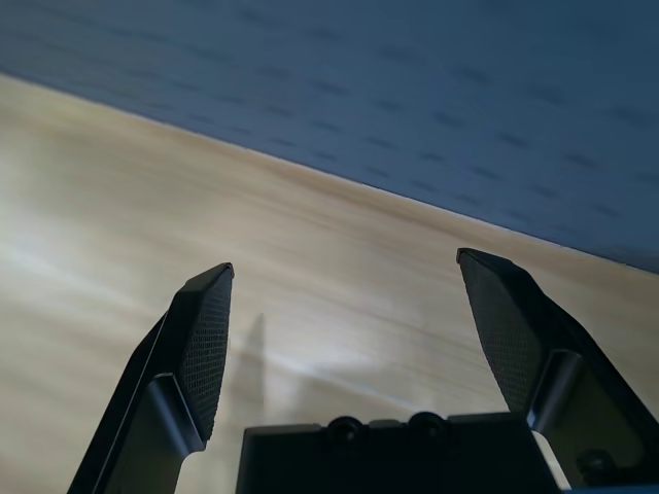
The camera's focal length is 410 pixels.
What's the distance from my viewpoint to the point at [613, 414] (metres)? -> Around 0.068 metres.
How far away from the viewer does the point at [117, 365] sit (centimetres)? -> Around 17.8 centimetres.
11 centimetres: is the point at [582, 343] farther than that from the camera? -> No.
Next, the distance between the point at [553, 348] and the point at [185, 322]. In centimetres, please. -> Around 7.8 centimetres.
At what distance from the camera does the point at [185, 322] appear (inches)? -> Around 3.7 inches.
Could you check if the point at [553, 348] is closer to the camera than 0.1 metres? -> Yes.
